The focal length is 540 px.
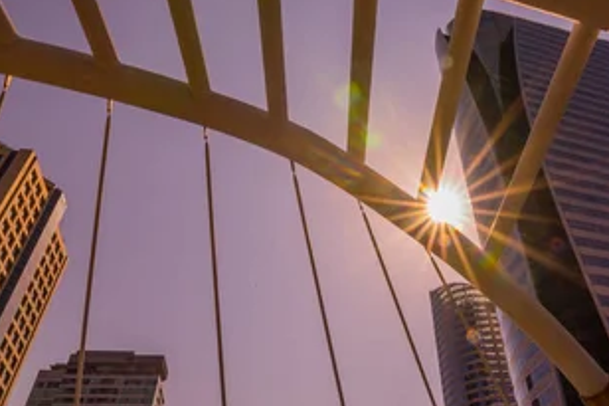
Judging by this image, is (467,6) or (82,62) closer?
(467,6)

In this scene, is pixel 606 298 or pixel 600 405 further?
pixel 606 298

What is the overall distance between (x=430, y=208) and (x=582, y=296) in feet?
228

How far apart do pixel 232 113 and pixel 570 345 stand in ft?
14.3

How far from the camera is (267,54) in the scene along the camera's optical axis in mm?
4858

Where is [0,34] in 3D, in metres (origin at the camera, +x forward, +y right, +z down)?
(5.67, -2.77, -1.61)

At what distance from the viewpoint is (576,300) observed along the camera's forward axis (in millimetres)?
65762

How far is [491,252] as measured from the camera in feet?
19.8

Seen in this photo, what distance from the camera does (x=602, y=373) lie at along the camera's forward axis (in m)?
5.06

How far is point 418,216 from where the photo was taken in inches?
233

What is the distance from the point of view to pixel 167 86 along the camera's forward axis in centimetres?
591

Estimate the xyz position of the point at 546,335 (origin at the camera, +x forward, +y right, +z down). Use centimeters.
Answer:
(547, 259, 141)

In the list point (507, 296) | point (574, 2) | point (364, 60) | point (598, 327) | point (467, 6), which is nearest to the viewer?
point (574, 2)

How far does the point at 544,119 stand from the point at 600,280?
71.6 m

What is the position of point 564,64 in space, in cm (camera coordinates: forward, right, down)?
(407, 214, -114)

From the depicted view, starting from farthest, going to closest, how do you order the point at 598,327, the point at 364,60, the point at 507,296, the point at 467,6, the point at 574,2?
1. the point at 598,327
2. the point at 507,296
3. the point at 364,60
4. the point at 467,6
5. the point at 574,2

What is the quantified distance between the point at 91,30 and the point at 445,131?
3378mm

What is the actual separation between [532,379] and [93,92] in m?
75.5

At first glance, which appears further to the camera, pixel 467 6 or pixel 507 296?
pixel 507 296

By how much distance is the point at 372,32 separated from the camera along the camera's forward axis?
4.42m

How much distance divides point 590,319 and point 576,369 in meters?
67.7

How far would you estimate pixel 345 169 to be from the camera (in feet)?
19.6

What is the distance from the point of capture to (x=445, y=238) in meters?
6.08
